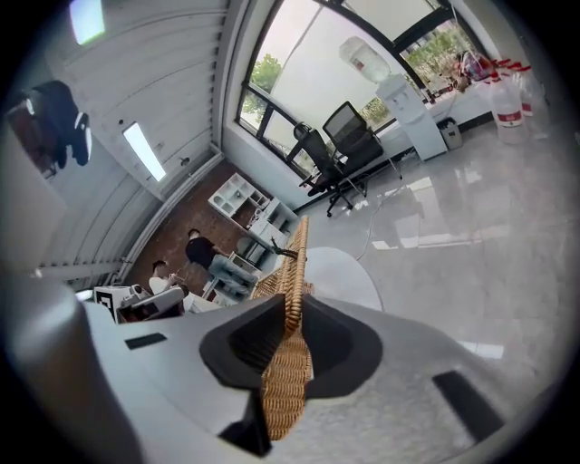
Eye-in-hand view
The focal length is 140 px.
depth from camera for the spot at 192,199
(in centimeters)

About 288.1 cm.

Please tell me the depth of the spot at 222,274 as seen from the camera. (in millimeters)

About 2346 mm.

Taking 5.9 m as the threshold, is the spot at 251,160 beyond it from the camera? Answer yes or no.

No.

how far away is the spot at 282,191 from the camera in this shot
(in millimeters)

About 3297 mm.

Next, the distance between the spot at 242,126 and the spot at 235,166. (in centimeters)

About 118.2 cm.

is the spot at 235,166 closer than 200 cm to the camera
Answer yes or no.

No.

